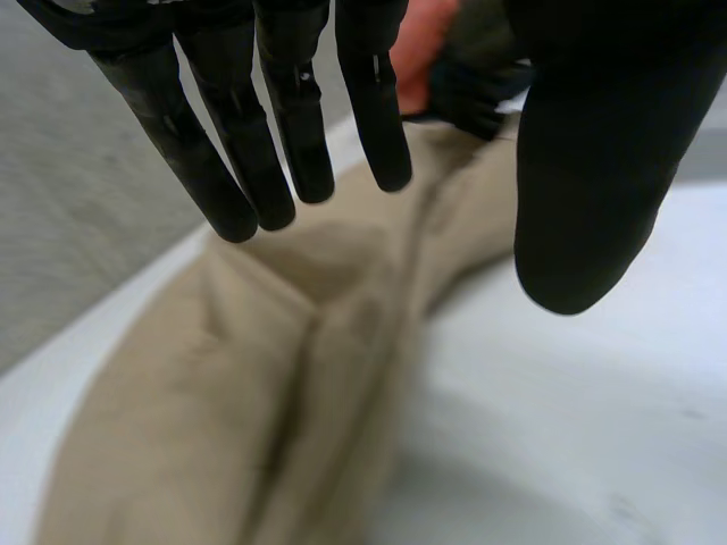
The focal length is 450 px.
What's the z-distance of point (67, 376) from the camera (millimetres)? Number only. 530
Say whether point (42, 93) sits closer to the lens than point (333, 55) does. Reply YES or NO. YES.
does point (182, 207) exceed 600mm in distance from the camera
Reply YES or NO. YES.
What depth does the camera see point (75, 100) at (millimetres)? Number only. 595
How far is it from point (42, 93) over to point (333, 55) (millimetres)? Number only. 529
Distance of point (70, 136) from the lens (millimetres)? Number only. 596
Distance of point (67, 376) relative to point (182, 207) (millimetres)? Number only. 318
